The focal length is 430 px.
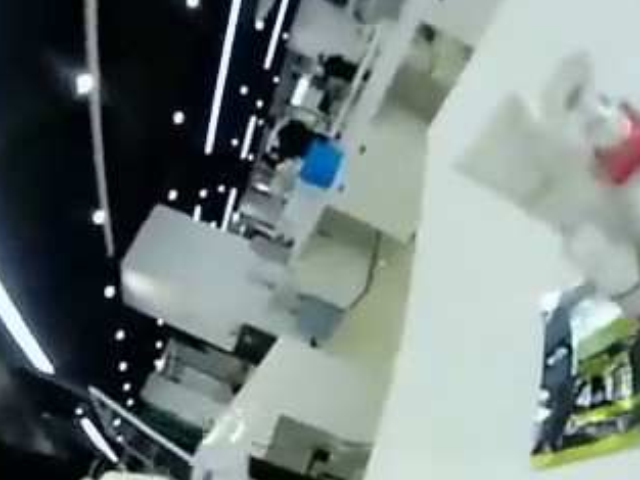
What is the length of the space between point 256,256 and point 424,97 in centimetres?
219.3

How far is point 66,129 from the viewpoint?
2767 millimetres

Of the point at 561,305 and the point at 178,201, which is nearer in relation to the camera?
the point at 561,305

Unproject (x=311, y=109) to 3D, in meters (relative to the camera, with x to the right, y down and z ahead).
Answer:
(-0.043, -1.863, 5.939)

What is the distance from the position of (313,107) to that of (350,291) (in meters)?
3.18

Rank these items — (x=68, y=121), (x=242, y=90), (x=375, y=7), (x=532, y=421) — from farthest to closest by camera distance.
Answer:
(x=242, y=90) > (x=375, y=7) > (x=68, y=121) > (x=532, y=421)

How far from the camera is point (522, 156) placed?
0.648ft

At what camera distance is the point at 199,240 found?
15.691ft

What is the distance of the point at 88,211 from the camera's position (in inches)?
140.14

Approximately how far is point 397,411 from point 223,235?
4491mm

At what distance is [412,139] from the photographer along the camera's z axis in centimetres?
265.9

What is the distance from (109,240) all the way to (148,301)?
908 millimetres

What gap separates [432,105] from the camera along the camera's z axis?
119.79 inches

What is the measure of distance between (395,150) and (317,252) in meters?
1.50

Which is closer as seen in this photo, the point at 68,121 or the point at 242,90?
the point at 68,121

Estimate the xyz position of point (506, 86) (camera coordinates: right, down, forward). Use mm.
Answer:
(329, -266, 651)

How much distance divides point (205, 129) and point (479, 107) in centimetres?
478.9

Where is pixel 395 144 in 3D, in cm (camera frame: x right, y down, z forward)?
(48.9, -60.0, 261.3)

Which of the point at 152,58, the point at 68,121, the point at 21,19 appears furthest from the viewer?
the point at 152,58

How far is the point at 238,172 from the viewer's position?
5.40 metres

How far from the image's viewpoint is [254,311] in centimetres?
449.6

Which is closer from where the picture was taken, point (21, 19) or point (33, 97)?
point (21, 19)

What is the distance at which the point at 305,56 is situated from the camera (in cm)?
579.8
